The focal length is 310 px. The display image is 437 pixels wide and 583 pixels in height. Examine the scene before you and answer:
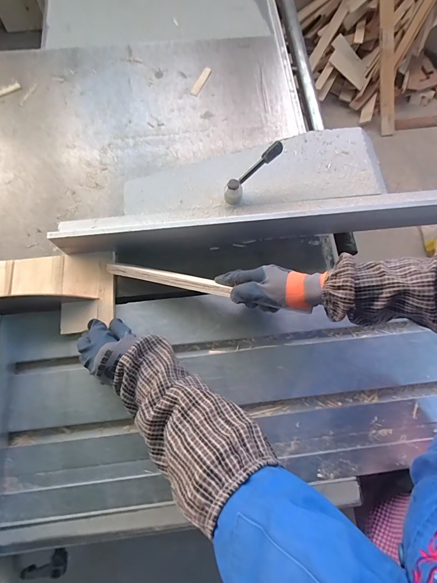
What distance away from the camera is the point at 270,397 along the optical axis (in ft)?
1.655

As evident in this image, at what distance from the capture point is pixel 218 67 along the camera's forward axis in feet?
2.346

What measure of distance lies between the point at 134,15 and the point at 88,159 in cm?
46.1

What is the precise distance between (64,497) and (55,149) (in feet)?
2.114

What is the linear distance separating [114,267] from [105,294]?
0.053 metres

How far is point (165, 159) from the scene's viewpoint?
2.120ft

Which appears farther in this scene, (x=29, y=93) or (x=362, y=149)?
(x=29, y=93)

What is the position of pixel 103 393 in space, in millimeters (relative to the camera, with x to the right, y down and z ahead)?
(-184, 166, 509)

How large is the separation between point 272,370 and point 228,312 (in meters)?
0.124

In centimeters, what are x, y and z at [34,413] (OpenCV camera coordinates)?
(-29.4, 19.6, 51.1)

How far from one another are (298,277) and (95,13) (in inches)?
34.61

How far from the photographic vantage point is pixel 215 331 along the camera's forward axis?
0.539 metres

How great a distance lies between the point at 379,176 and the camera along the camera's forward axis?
0.570 m

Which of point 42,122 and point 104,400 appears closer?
point 104,400

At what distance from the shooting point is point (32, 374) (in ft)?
1.740

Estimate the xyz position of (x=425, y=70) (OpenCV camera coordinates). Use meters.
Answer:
(1.125, -1.191, 1.592)

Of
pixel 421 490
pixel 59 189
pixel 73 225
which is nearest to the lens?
pixel 421 490

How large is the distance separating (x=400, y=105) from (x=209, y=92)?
1.439 meters

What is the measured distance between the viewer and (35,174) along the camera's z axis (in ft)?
2.108

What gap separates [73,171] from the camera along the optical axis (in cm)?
64.3

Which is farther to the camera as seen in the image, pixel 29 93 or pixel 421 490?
pixel 29 93

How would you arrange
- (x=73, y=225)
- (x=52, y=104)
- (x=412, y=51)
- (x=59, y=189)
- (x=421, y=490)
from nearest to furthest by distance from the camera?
(x=421, y=490), (x=73, y=225), (x=59, y=189), (x=52, y=104), (x=412, y=51)

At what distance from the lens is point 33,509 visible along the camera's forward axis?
0.467 metres
